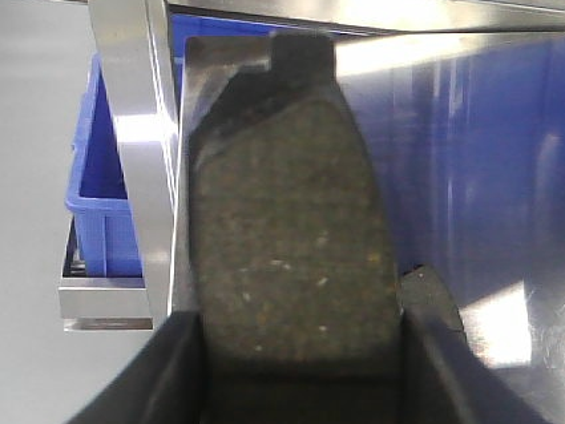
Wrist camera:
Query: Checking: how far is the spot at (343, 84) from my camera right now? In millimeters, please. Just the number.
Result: 558
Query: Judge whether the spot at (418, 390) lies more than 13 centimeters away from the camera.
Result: No
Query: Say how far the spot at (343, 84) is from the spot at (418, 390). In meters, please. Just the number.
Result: 0.479
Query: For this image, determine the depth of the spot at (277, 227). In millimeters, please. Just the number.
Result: 105
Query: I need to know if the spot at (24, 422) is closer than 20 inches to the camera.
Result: No
